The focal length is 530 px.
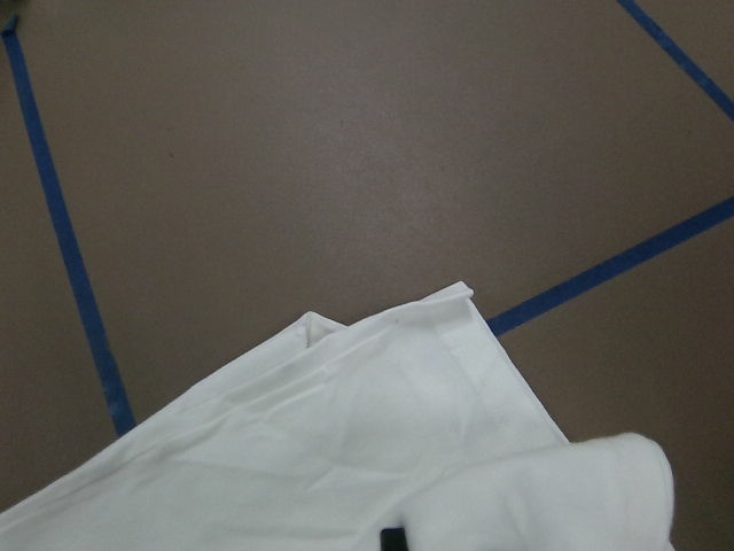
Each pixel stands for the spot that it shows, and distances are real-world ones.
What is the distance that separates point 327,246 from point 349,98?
0.11m

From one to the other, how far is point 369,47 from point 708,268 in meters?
0.25

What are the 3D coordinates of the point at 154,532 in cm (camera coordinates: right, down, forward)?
(-9.8, 11.8, 24.1)

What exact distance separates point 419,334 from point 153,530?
155 mm

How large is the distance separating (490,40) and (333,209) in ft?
0.55

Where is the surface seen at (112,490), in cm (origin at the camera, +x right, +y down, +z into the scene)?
(-12.0, 10.2, 24.9)

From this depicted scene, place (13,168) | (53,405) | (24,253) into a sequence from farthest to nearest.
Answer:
(13,168), (24,253), (53,405)

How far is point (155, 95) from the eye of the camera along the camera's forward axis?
0.35m

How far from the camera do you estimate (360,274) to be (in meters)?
0.29

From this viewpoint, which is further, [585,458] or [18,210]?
[18,210]

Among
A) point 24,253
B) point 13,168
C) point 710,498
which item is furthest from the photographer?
point 13,168

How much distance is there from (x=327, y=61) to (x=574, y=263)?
8.20 inches

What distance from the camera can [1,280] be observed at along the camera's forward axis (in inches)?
11.84

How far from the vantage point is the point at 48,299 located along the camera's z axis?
0.29 metres

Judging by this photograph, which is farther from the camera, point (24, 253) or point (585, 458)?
point (24, 253)

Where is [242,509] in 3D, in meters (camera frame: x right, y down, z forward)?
(-0.058, 0.108, 0.244)

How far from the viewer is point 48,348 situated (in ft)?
0.93

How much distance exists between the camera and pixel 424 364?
10.59 inches

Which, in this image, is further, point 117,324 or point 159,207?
point 159,207

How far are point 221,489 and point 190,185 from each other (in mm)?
176

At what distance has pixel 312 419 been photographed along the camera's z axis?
260mm

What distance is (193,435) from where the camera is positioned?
0.26 m

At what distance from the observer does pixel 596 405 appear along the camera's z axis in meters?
0.26
